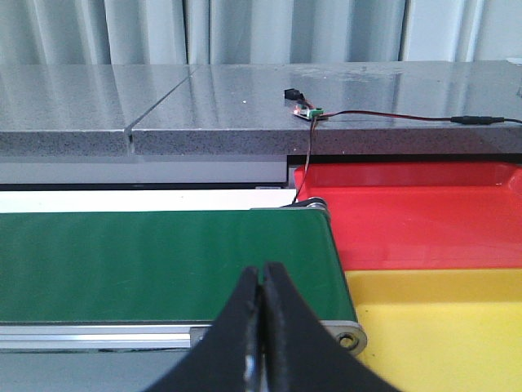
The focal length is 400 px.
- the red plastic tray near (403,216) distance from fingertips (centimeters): 44.5
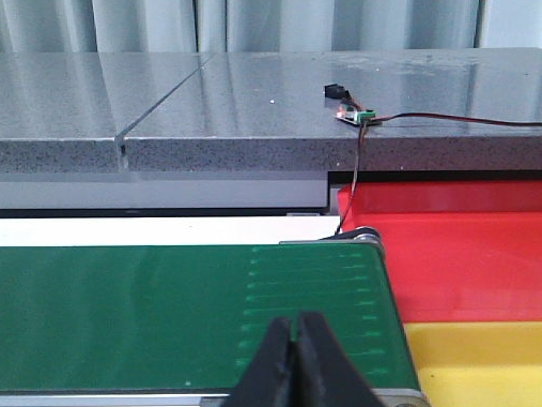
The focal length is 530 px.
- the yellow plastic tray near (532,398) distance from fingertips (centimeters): 29.0
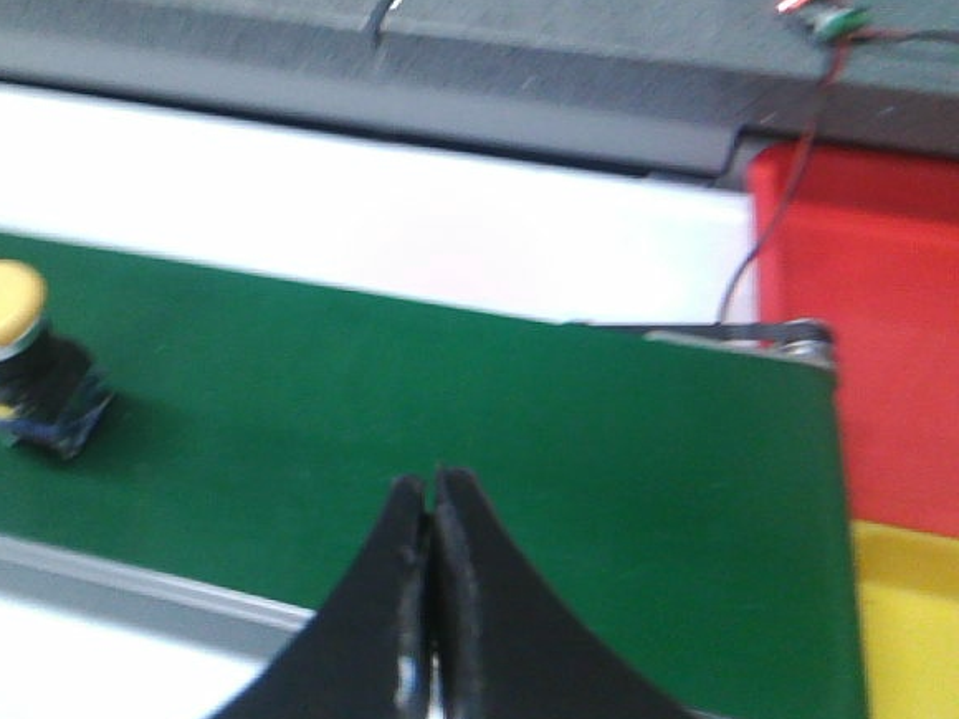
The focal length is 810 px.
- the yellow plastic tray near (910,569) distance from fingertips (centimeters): 31.0
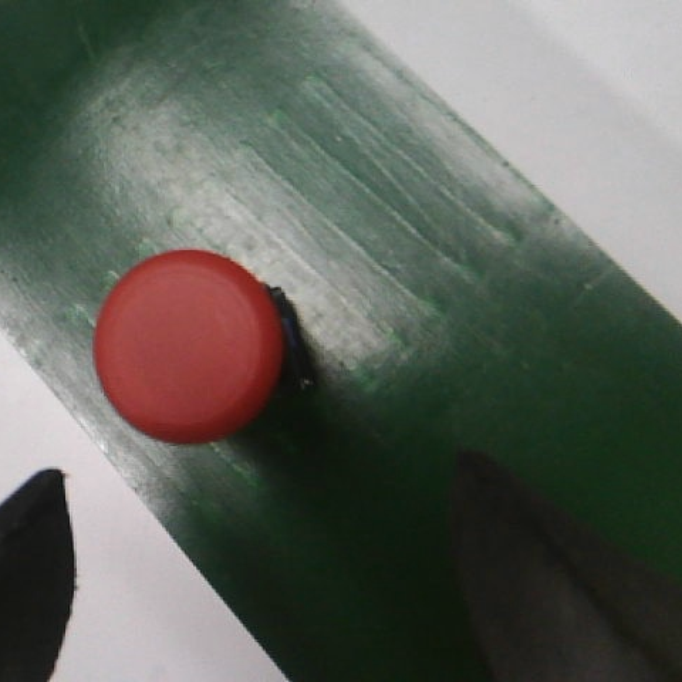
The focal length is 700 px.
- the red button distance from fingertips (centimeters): 3.6
